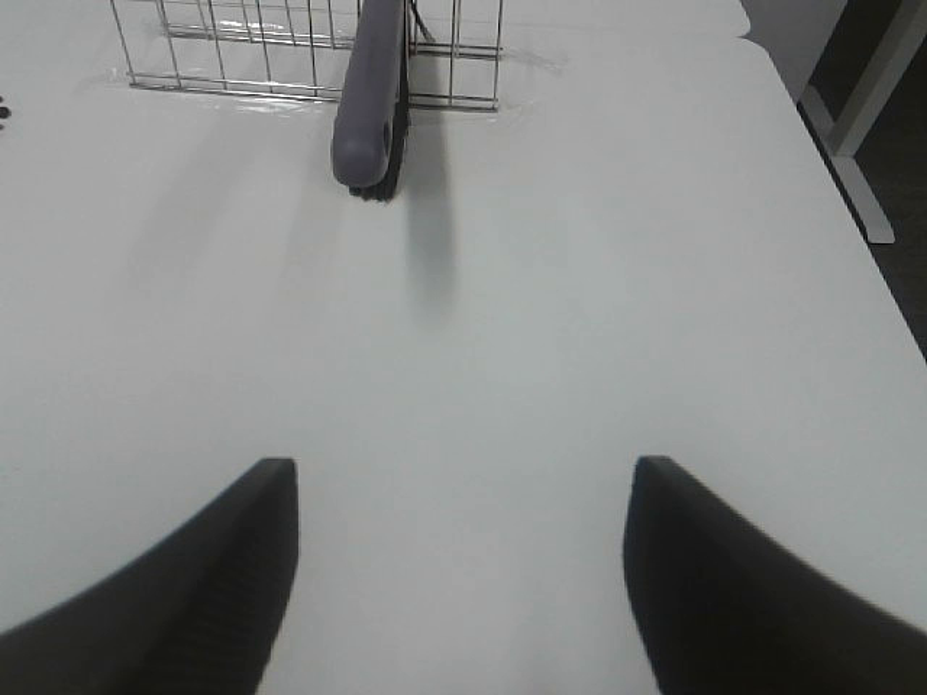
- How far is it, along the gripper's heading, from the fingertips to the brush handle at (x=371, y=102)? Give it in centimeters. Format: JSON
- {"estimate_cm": 29.4}
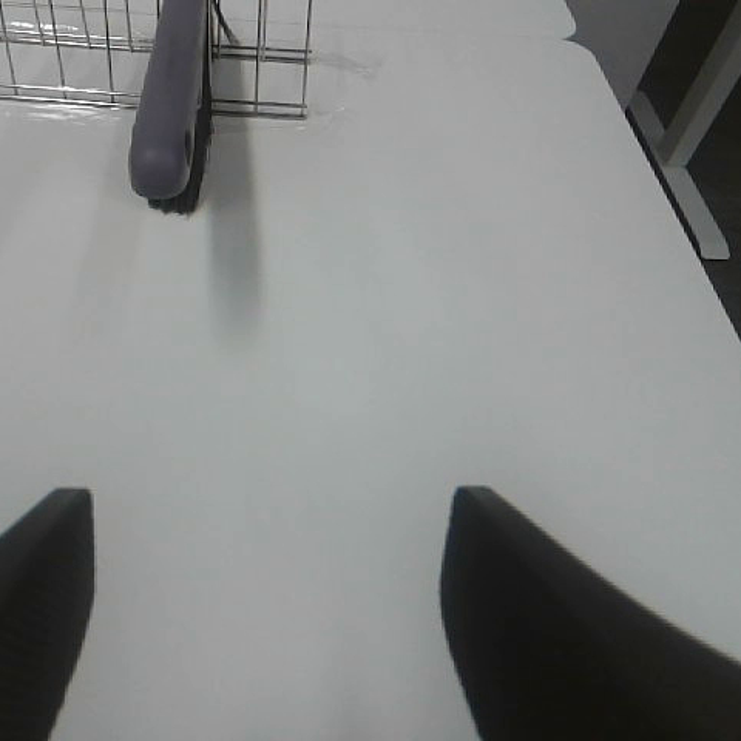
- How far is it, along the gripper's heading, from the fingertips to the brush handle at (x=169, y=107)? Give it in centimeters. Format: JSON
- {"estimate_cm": 29.4}
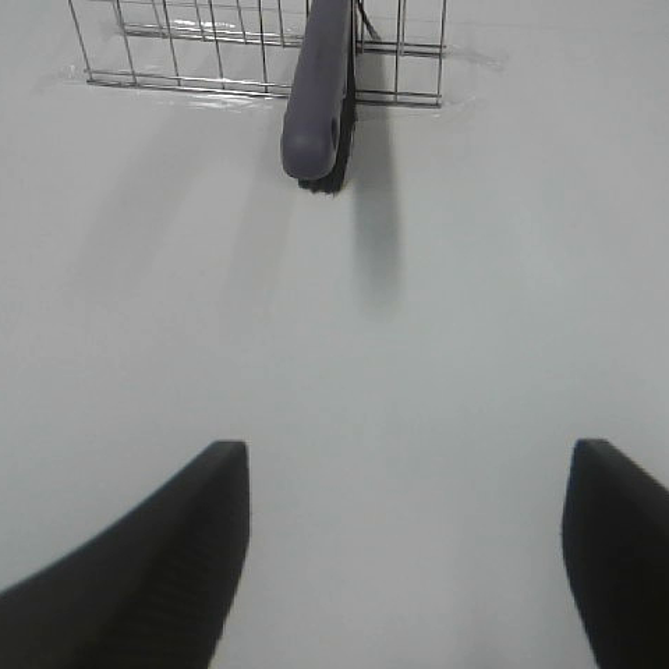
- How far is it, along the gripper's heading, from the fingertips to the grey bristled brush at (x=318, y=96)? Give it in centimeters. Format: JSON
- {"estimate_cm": 29.5}
